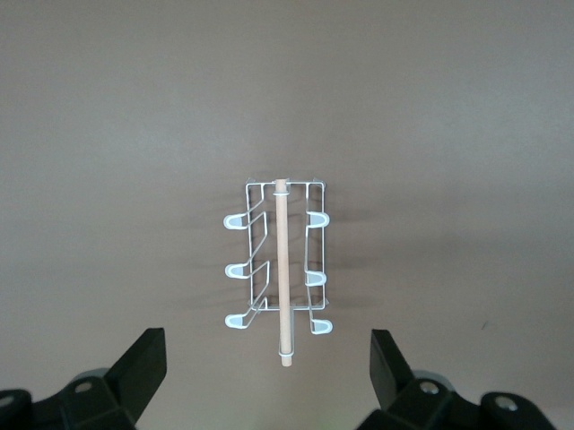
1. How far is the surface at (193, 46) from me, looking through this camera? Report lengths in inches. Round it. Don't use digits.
twenty-two inches
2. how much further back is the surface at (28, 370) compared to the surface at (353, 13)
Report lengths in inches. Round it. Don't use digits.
four inches
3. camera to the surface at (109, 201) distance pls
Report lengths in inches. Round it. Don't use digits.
twenty-four inches
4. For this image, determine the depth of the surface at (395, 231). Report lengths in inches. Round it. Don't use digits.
twenty-four inches
